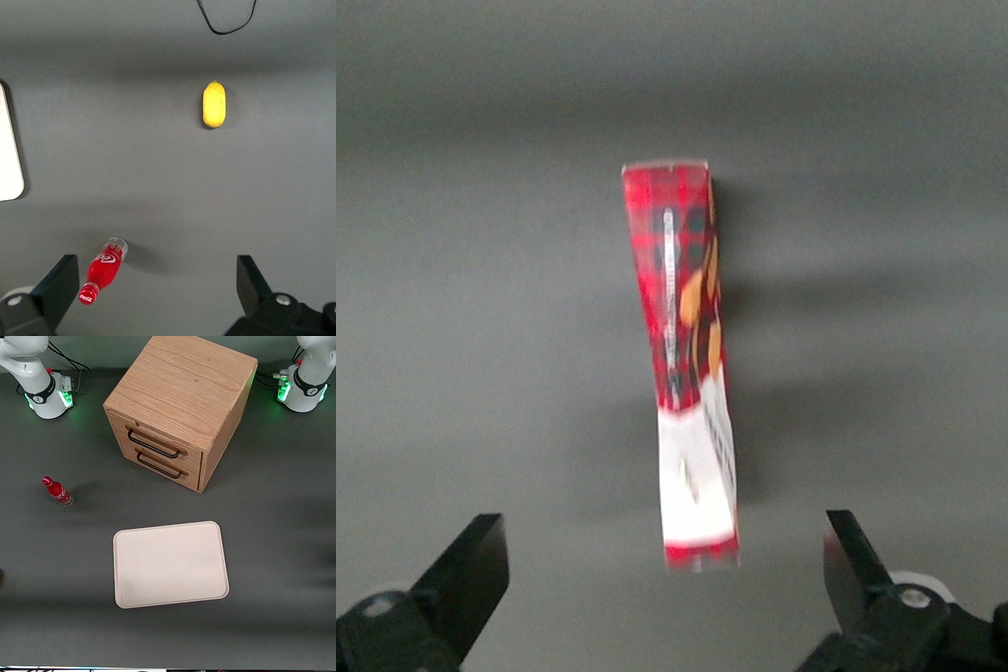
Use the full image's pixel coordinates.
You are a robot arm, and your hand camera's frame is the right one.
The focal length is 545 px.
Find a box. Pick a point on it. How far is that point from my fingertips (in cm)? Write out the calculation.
Where the fingertips would meet: at (661, 516), depth ≈ 16.3 cm
Box: at (691, 352), depth ≈ 26.8 cm
Forward = object depth - fingertip depth = 26.8 - 16.3 = 10.5 cm
Right of the fingertips ≈ 0.7 cm
Down from the fingertips ≈ -4.8 cm
Distance = √(forward² + right² + down²) = √(10.5² + 0.7² + (-4.8)²) = 11.6 cm
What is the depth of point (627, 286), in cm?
36.5
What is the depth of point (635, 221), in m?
0.256
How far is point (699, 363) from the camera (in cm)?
28.9
